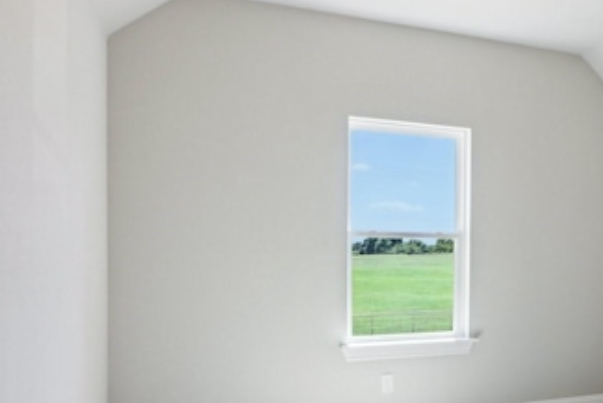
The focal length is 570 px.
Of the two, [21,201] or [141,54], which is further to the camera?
[141,54]

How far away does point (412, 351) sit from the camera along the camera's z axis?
3.62 meters

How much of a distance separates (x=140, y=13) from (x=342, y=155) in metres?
1.31

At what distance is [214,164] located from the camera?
350 centimetres

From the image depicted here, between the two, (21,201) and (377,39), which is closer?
(21,201)

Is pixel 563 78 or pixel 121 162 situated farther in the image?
pixel 563 78

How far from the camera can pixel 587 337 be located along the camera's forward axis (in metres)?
3.91

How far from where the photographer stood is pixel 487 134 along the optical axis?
153 inches

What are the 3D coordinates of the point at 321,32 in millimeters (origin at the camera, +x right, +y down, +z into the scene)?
(155, -1014, 3682)

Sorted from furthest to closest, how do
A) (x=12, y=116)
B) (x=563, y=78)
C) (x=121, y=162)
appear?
(x=563, y=78) → (x=121, y=162) → (x=12, y=116)

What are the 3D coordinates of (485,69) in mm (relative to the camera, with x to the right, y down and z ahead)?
(1275, -905, 3909)

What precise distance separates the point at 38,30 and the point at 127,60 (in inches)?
59.5

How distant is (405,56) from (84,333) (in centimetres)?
248

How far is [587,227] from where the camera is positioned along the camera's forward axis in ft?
13.1

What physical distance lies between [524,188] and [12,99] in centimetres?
319

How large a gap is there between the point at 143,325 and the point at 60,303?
1186 millimetres

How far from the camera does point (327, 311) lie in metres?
3.55

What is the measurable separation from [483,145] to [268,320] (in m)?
1.86

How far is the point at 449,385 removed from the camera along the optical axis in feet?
12.1

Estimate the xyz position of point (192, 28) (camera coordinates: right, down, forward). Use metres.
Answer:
(-0.57, -0.94, 3.53)

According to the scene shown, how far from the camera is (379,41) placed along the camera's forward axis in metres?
3.75

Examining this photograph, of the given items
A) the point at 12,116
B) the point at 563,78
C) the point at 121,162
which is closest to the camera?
the point at 12,116

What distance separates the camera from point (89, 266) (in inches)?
112
